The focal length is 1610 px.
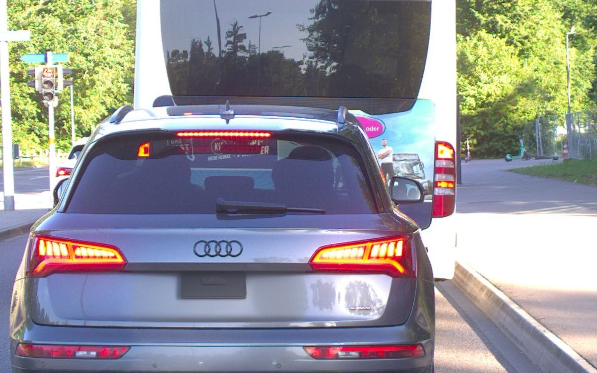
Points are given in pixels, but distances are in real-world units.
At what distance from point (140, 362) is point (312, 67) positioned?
6.04 m

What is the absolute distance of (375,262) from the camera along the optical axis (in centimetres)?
665

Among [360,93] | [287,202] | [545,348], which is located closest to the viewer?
[287,202]

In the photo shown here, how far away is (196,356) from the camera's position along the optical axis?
6519mm

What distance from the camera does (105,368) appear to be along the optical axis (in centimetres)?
652

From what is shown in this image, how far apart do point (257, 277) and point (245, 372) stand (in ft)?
1.26

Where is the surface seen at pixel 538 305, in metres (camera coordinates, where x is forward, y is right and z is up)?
(12.73, 1.89, -0.94)

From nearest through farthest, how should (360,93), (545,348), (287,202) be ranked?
1. (287,202)
2. (545,348)
3. (360,93)

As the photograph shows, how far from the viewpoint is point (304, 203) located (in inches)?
261

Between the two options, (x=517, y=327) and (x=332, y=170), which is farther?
(x=517, y=327)

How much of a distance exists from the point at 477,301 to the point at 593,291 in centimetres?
155

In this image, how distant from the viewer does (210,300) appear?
21.6 ft

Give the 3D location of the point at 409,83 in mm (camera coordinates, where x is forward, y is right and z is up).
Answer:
(12334, 848, 781)

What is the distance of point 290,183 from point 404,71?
5.71m

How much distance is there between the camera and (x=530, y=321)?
11.9 metres

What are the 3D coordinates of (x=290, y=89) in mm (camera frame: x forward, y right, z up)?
(12315, -59, 737)

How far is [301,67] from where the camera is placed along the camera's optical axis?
12.3 meters

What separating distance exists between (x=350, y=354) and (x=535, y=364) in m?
4.53

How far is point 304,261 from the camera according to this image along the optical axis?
6.57 m

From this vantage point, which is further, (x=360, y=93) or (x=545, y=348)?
(x=360, y=93)

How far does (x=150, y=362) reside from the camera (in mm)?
6479

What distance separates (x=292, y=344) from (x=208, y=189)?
0.73 metres

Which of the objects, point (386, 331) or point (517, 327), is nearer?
point (386, 331)
